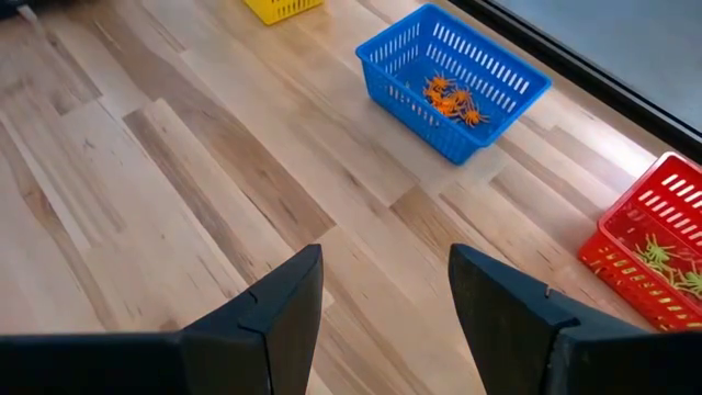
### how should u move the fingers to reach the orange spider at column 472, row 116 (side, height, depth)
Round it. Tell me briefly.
About 0.11 m right, 0.00 m up and 0.28 m forward.

